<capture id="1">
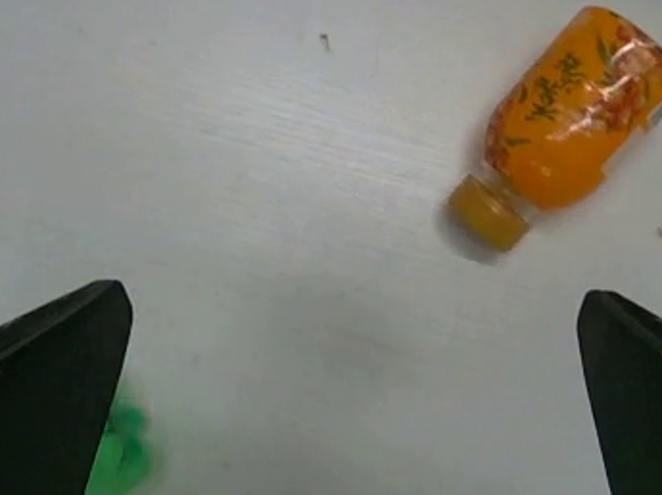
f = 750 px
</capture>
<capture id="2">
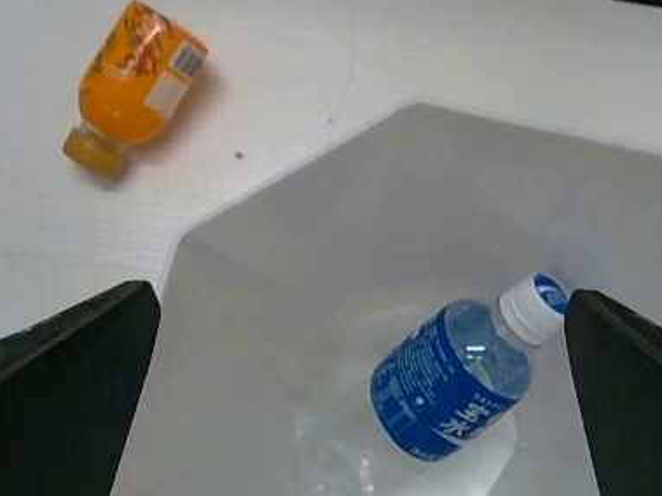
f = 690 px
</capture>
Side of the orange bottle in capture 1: right.
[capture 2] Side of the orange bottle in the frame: left.
